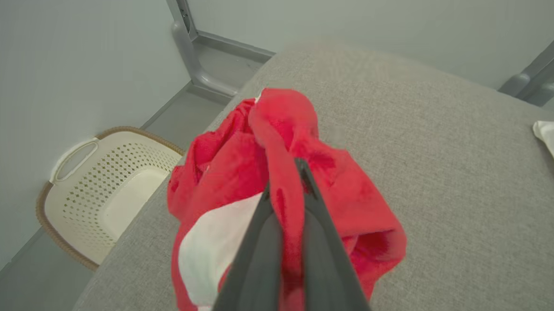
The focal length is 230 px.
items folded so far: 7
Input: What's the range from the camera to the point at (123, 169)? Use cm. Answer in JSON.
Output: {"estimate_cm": 58.6}
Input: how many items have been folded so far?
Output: 7 items
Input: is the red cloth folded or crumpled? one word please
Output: crumpled
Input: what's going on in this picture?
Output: a gripper is over a bunched-up red and white cloth on a grey surface, with a cream basket off to the left.
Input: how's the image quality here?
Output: it's a bit soft and hazy, with dull, washed-out lighting.
